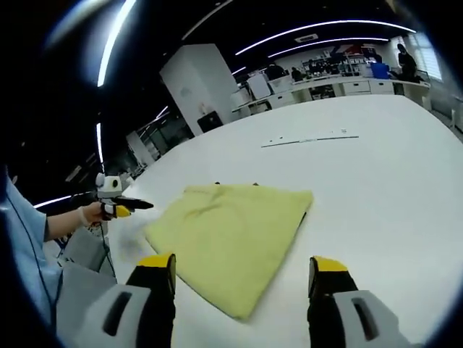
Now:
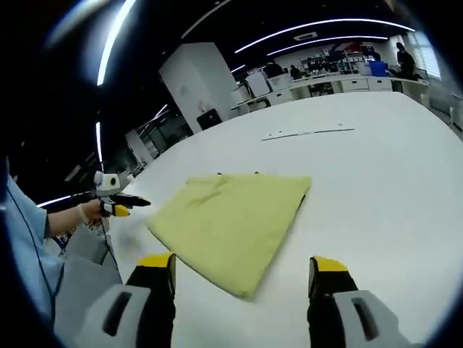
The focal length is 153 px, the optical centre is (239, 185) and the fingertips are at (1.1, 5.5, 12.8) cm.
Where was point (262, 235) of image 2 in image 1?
[261, 255]
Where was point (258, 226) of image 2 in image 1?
[256, 245]
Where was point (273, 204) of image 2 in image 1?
[272, 221]
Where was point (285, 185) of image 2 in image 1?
[285, 200]
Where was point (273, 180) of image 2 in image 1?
[273, 193]
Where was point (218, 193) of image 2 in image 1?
[215, 205]
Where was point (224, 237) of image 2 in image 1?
[221, 254]
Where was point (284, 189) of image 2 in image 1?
[284, 204]
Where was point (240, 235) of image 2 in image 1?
[237, 254]
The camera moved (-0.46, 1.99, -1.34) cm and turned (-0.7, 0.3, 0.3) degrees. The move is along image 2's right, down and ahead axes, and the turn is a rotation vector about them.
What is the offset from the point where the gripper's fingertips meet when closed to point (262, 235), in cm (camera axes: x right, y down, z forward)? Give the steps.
In image 1: (261, 255)
Lens distortion: too large to triangulate
Depth by eye ≈ 18.8 cm
Right of the camera ≈ 3.0 cm
Down from the camera ≈ 6.4 cm
Offset = (right, down, depth) - fingertips = (3.0, 6.4, 18.8) - (1.1, 5.5, 12.8) = (1.9, 0.9, 6.0) cm
Between the fingers? no
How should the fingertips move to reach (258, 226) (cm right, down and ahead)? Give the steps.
In image 1: (256, 245)
Lens distortion: too large to triangulate
Depth by eye ≈ 20.3 cm
Right of the camera ≈ 2.5 cm
Down from the camera ≈ 5.6 cm
Offset = (right, down, depth) - fingertips = (2.5, 5.6, 20.3) - (1.1, 5.5, 12.8) = (1.4, 0.1, 7.5) cm
Between the fingers? no
